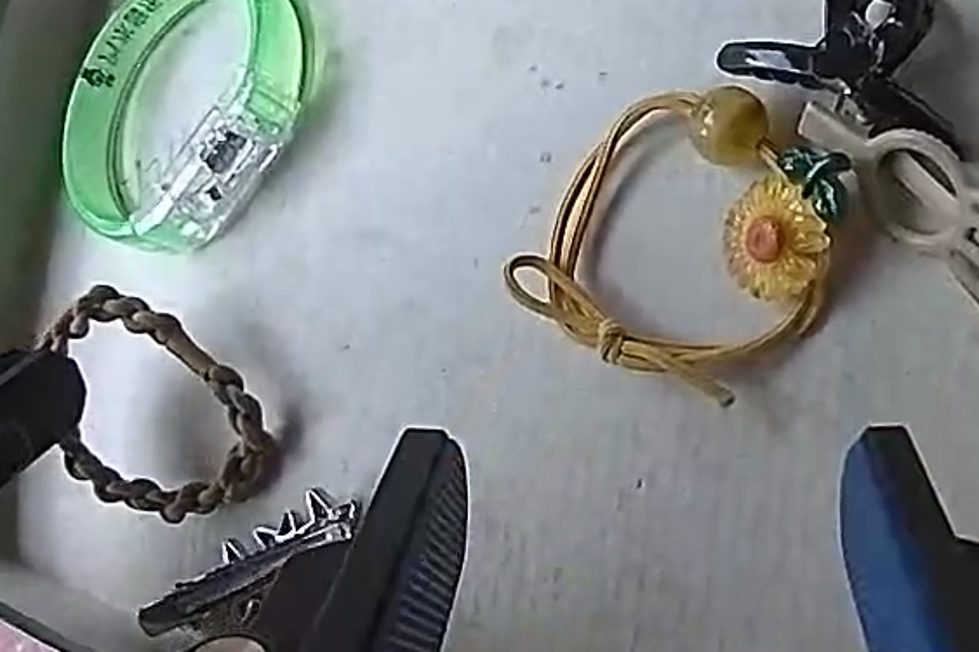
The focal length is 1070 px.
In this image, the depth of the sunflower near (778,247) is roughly 16.9cm.
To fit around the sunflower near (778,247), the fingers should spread 1.8cm.
